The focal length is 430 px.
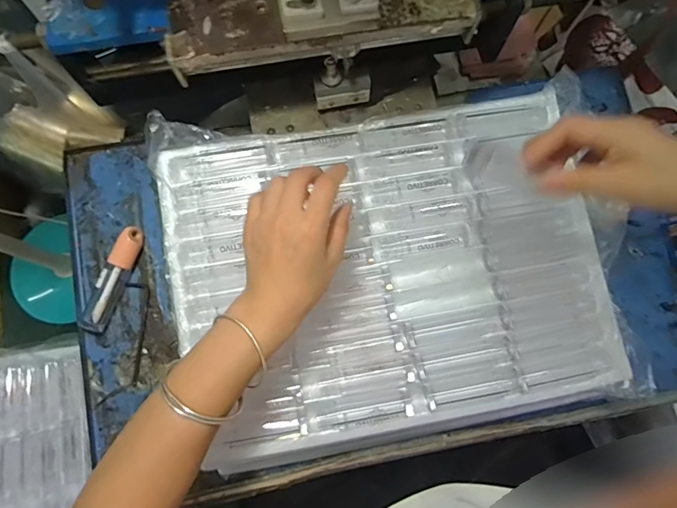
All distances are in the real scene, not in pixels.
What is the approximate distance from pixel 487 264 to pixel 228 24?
1.046 feet

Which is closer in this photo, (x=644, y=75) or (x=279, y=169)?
(x=279, y=169)

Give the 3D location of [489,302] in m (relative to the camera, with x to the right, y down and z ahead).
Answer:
(0.148, 0.047, 0.421)

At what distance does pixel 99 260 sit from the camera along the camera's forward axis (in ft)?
1.554

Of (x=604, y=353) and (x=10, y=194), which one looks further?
(x=10, y=194)

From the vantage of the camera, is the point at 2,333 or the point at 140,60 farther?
the point at 2,333

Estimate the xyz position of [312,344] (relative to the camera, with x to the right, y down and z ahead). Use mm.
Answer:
(-25, 86, 406)

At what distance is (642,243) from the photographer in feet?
1.651

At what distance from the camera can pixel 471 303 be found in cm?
42.4

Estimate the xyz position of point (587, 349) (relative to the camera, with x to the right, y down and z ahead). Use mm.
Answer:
(241, 93, 414)

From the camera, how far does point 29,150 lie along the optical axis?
1.786 ft

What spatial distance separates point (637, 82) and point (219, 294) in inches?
22.38

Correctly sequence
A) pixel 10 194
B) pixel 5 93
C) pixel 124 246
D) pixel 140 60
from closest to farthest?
pixel 140 60
pixel 124 246
pixel 5 93
pixel 10 194

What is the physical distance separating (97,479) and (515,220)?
0.407m

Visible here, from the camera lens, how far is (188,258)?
0.416 metres

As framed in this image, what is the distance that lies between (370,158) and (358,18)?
0.130 meters

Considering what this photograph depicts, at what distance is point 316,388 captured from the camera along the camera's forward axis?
40.2 centimetres

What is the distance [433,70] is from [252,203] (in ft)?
0.930

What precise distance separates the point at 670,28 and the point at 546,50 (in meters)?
0.236

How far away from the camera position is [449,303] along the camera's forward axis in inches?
16.75

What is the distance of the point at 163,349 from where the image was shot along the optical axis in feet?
1.524

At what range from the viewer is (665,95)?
51.6 centimetres

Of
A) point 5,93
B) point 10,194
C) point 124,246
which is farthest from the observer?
point 10,194
